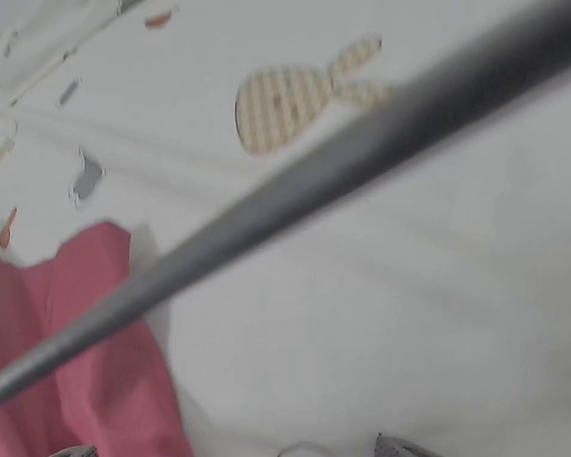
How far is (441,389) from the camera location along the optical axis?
3.11 inches

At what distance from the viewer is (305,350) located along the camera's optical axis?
0.323ft

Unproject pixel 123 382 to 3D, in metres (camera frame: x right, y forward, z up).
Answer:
(-0.062, 0.100, -0.058)

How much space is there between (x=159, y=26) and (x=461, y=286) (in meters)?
0.309

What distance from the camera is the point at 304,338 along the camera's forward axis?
0.330ft

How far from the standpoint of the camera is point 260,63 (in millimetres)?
171

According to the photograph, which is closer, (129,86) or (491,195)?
(491,195)

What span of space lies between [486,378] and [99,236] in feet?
0.529

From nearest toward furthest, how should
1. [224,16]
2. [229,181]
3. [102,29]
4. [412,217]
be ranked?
[412,217], [229,181], [224,16], [102,29]

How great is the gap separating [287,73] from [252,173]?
0.062 metres

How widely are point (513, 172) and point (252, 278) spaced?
10.2cm

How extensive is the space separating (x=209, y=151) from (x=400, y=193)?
0.094m

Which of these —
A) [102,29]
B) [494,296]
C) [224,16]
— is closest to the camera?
[494,296]

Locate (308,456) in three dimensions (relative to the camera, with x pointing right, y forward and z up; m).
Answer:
(0.009, 0.083, -0.071)

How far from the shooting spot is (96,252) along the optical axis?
0.128m

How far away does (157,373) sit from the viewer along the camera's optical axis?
0.356 feet

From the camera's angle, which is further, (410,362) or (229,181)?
(229,181)

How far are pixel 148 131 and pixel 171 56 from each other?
0.246ft

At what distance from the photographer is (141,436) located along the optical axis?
0.287ft

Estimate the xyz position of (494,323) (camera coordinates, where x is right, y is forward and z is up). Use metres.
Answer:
(0.063, 0.082, -0.025)

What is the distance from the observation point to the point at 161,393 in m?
0.103

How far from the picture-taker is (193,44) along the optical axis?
21.0 centimetres

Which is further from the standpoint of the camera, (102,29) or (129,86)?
(102,29)
